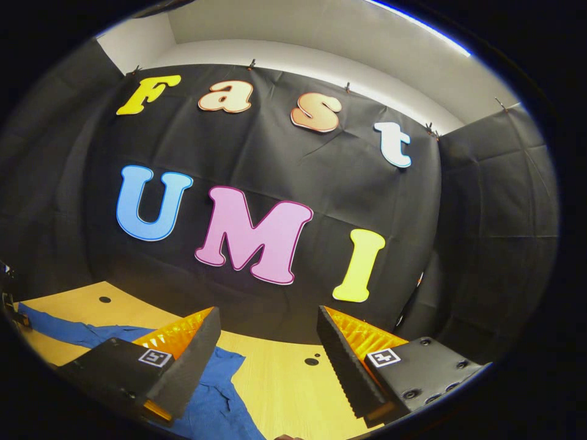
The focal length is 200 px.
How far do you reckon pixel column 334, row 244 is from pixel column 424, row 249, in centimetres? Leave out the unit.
48.8
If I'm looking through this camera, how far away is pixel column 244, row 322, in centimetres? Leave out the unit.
63.1
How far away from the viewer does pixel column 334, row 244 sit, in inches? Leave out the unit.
26.2
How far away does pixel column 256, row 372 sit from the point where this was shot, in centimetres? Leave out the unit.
42.3
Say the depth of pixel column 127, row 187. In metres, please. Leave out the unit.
0.544
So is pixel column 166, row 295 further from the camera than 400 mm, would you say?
yep
